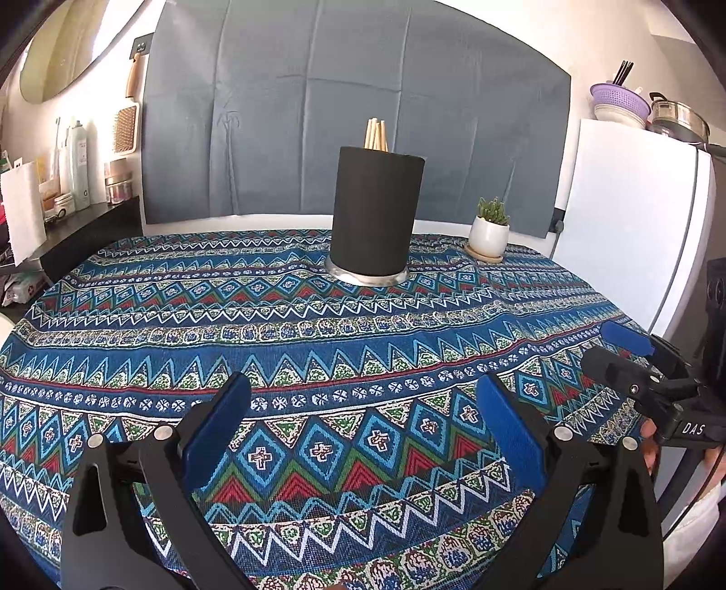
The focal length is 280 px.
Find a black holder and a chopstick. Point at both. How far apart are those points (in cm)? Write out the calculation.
Black holder: at (379, 185), depth ≈ 29.3 cm
Chopstick: at (376, 140), depth ≈ 26.6 cm
Gap in the image plane ≈ 4.4 cm
Depth gap = 29.3 − 26.6 = 2.7 cm
Total distance = √(gap in the image plane² + depth gap²) = √(4.4² + 2.7²) = 5.2 cm
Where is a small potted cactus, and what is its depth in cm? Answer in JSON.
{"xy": [488, 236], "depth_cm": 47.8}
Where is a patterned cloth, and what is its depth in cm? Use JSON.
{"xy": [364, 469], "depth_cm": 14.1}
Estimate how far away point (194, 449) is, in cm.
6.1
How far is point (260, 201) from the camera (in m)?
0.555
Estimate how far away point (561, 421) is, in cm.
17.2
